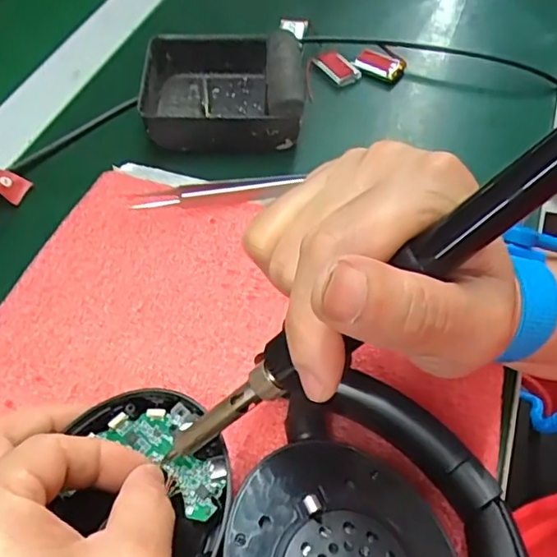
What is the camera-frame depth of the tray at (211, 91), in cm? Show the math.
Edge pixels: (139, 93), (304, 93)
Actual span parallel to the image plane ≈ 10.1 cm
Span in pixels = 304 - 139 = 165 px
Focal length ≈ 580 px
Depth = focal length · actual span / span in pixels = 580 · 10.1 / 165 = 35.5 cm
